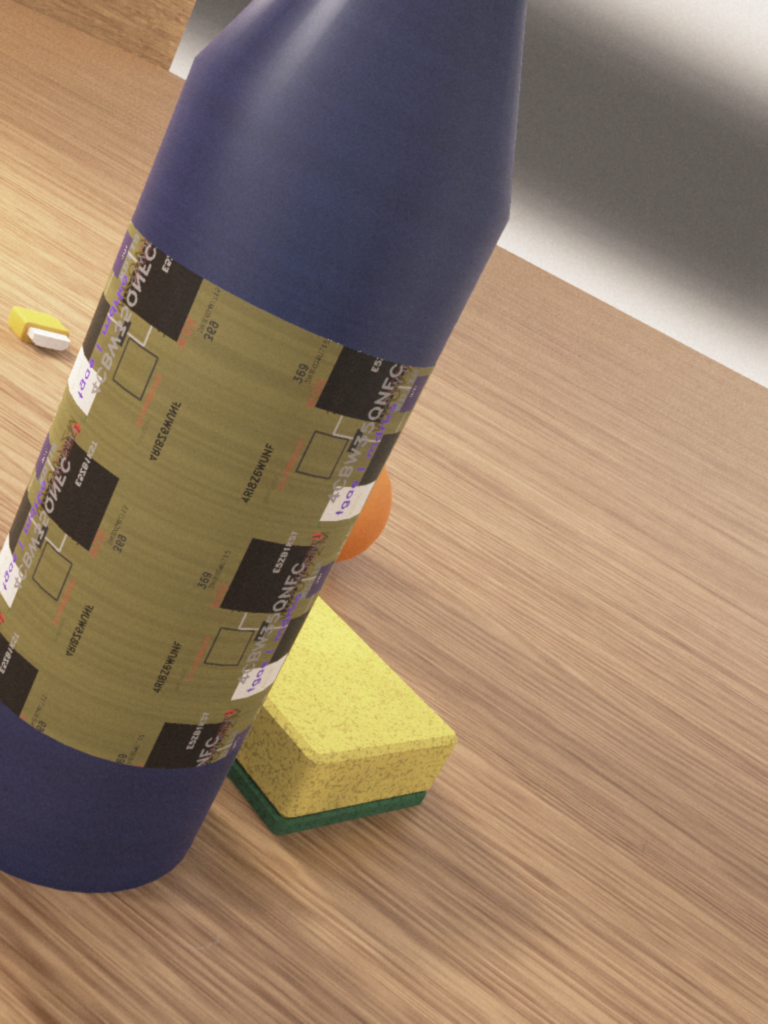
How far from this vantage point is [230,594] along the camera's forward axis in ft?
0.751

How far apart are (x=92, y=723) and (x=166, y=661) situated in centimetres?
2.3

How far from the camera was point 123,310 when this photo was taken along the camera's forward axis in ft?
0.714

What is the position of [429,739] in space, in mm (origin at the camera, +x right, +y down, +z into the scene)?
(15, 74, 339)

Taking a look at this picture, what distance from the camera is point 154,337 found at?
21.2 centimetres

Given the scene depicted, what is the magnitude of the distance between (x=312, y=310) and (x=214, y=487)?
0.042 m

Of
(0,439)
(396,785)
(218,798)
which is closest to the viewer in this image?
(218,798)

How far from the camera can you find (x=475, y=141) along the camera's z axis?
0.206m

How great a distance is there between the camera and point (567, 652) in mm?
555

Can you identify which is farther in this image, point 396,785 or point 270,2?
point 396,785

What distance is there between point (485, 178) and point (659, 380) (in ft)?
7.349

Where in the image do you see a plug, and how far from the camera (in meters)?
(38, 329), 0.597 meters

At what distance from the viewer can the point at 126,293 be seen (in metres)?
0.218

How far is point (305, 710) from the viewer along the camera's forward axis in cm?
31.9

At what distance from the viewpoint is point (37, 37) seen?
303.4 centimetres

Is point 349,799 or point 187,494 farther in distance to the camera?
point 349,799

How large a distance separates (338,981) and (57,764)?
0.308 feet

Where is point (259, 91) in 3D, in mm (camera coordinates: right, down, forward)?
(-23, -79, 196)
